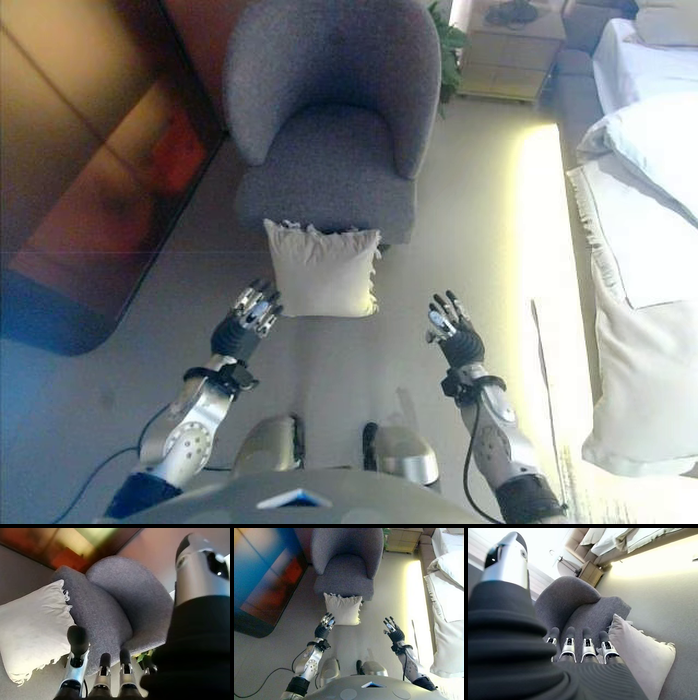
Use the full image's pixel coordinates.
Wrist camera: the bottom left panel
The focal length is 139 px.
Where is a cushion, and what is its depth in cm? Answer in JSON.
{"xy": [32, 631], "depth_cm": 60.3}
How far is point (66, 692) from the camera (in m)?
0.085
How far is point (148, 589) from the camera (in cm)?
116.1
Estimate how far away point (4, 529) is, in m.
0.959
